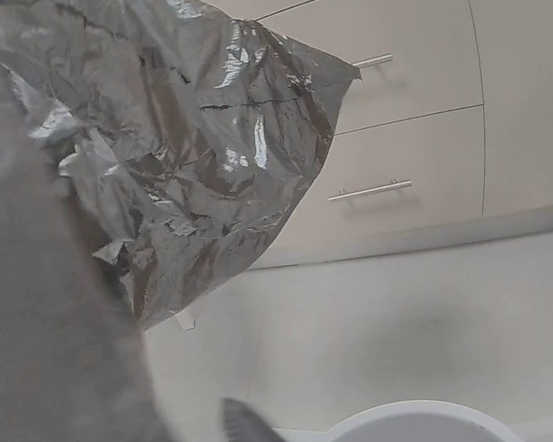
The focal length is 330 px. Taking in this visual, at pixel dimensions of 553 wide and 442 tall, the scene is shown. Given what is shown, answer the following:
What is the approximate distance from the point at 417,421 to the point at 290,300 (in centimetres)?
49.7

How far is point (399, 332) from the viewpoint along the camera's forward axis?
2.056 ft

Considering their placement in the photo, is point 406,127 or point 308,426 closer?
point 308,426

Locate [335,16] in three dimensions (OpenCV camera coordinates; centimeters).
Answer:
(11.0, -31.0, 48.3)

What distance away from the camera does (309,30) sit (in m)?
0.499

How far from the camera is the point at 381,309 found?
685 mm

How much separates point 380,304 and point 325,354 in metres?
0.160

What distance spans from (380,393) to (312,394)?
0.381ft

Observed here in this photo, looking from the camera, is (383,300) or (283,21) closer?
(283,21)

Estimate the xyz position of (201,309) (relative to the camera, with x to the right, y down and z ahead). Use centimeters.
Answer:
(-17.9, 22.5, 80.1)

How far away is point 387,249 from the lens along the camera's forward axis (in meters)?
0.800

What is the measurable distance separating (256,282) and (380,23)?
2.036 ft

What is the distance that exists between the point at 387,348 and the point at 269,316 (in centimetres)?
26.1

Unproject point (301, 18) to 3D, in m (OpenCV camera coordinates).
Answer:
(0.058, -0.312, 0.488)

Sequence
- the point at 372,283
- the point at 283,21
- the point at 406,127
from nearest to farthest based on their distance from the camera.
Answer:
the point at 283,21 < the point at 406,127 < the point at 372,283

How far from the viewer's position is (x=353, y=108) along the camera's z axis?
1.860 feet

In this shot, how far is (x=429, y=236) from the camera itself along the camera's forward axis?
764mm

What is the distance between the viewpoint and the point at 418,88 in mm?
537

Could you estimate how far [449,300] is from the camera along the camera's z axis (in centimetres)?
65.5

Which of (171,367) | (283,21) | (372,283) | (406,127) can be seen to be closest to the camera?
(283,21)

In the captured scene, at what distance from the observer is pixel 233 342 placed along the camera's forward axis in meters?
0.692

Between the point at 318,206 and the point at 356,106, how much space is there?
0.684 feet

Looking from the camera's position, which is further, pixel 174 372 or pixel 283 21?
pixel 174 372
